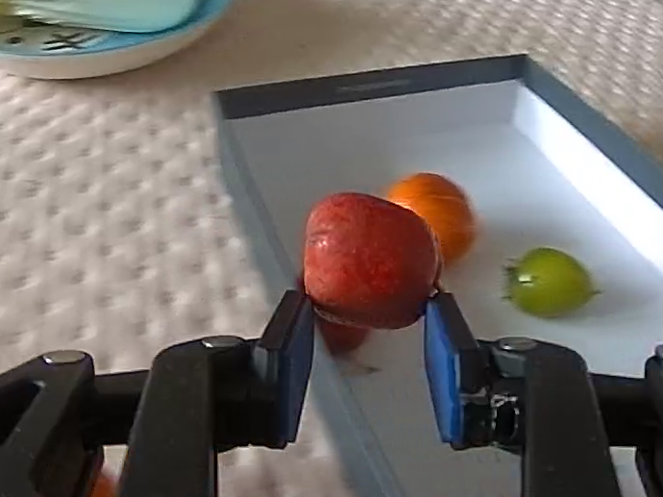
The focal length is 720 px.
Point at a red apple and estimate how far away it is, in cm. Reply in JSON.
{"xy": [369, 258], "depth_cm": 14.7}
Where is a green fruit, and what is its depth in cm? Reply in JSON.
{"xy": [545, 284], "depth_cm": 26.0}
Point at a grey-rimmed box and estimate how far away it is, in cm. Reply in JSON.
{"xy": [545, 166], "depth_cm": 36.7}
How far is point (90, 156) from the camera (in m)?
0.340
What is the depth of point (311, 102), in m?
0.343
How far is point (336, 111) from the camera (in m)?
0.349
